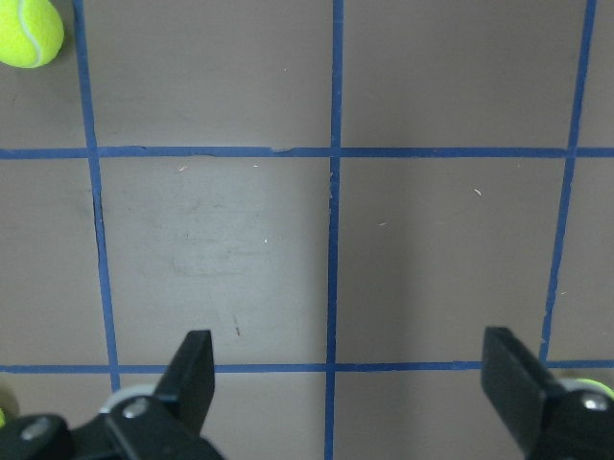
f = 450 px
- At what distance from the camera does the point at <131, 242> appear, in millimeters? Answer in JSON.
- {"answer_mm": 462}
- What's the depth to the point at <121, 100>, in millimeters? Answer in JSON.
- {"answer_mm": 430}
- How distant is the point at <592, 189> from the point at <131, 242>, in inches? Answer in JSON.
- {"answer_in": 18.9}
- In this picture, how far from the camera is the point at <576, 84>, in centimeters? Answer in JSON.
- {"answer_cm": 43.9}
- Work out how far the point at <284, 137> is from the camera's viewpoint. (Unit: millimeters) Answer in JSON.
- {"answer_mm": 442}
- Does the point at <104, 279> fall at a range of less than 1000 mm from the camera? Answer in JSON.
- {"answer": true}
